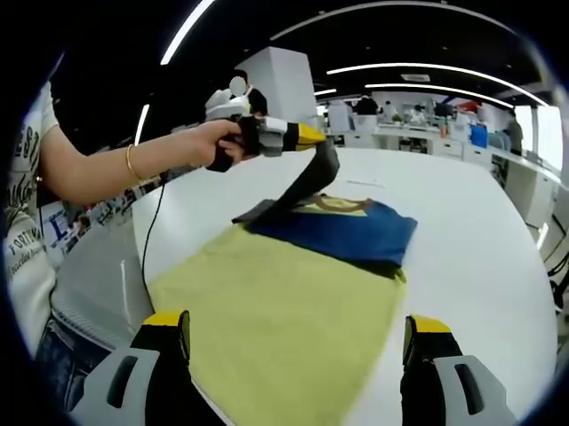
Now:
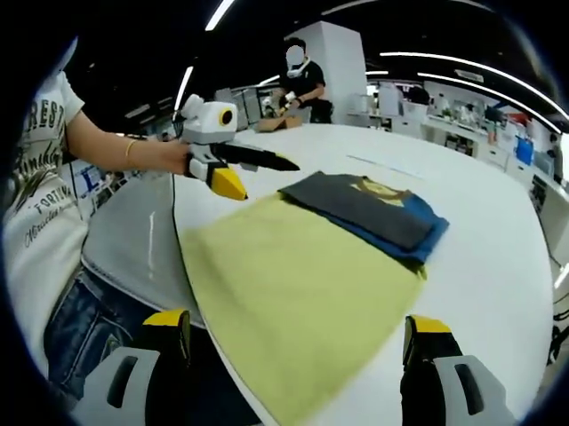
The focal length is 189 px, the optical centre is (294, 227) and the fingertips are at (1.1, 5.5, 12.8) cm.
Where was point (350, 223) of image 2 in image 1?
[315, 243]
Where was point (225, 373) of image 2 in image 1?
[219, 419]
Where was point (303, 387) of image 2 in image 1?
[303, 417]
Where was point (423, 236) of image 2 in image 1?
[393, 240]
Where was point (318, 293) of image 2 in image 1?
[295, 320]
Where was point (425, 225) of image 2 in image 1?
[393, 229]
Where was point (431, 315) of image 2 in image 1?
[429, 315]
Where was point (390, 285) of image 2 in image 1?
[369, 296]
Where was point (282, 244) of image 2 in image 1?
[248, 276]
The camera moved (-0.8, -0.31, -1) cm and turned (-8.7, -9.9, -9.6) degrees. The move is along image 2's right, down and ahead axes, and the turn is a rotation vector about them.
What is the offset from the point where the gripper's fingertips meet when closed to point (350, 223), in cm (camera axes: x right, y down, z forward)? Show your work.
Match in image 1: (315, 243)
Lens distortion: small
Without the rotation = (315, 243) rotated by (8.7, 9.9, 9.6) degrees = (348, 221)
Parallax in x = 348 - 350 = -2 px, too small to triangulate
Estimated depth ~ 31.0 cm
Right of the camera ~ 9.6 cm
Down from the camera ~ -0.7 cm
From the fingertips = (right, down, depth) - fingertips = (9.6, -0.7, 31.0) - (1.1, 5.5, 12.8) = (8.5, -6.2, 18.2) cm
Between the fingers? no
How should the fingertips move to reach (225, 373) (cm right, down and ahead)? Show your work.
Match in image 1: (219, 419)
Lens distortion: too large to triangulate
Estimated depth ~ 16.3 cm
Right of the camera ~ -8.1 cm
Down from the camera ~ 17.3 cm
From the fingertips = (right, down, depth) - fingertips = (-8.1, 17.3, 16.3) - (1.1, 5.5, 12.8) = (-9.2, 11.8, 3.5) cm
Between the fingers? no
